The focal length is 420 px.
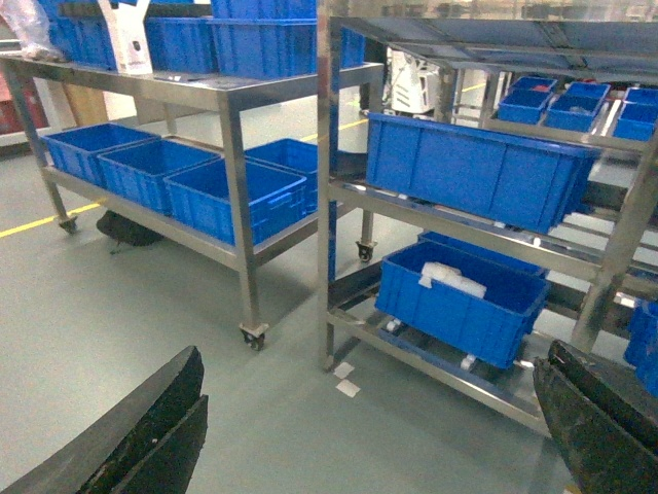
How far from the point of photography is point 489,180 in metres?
0.862

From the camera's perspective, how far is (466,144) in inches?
34.41

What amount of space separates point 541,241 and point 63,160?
6.770 ft

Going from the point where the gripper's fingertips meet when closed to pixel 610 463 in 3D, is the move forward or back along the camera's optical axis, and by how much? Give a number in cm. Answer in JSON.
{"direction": "back", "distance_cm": 2.4}

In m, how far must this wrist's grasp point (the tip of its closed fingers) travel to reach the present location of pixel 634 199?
0.749

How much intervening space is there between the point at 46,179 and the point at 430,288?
6.610 ft

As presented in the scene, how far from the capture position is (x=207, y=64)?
1441 mm

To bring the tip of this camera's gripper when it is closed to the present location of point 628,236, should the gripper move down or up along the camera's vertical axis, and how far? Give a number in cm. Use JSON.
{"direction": "up", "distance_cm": 5.9}

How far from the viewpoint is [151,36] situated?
150.1 cm

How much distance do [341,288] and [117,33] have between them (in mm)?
1124

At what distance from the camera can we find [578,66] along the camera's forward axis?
1017 mm

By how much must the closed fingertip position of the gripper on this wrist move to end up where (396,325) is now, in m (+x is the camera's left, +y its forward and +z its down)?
(-0.163, 1.130, 0.179)

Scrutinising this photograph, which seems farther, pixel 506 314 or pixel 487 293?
pixel 487 293

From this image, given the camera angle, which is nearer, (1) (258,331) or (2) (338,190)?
(2) (338,190)

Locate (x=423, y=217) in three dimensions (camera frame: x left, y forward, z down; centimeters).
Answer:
(-18.8, 92.2, -8.8)

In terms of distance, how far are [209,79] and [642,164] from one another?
3.791 feet

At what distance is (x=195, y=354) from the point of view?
9.4cm

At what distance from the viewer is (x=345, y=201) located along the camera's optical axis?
1.046 meters

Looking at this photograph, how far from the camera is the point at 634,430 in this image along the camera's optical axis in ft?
0.241

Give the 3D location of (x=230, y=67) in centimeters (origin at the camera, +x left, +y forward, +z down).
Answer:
(36.3, 139.9, -64.4)

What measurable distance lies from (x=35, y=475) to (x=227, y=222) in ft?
4.370

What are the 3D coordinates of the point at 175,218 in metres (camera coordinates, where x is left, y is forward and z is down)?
(0.611, 1.559, -0.146)

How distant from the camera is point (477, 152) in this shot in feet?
2.836

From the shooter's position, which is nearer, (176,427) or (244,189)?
(176,427)

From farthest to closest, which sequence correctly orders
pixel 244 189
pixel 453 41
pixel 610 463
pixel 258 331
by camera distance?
pixel 258 331 > pixel 244 189 > pixel 453 41 > pixel 610 463

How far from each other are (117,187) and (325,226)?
1087 mm

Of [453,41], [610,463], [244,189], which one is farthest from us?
[244,189]
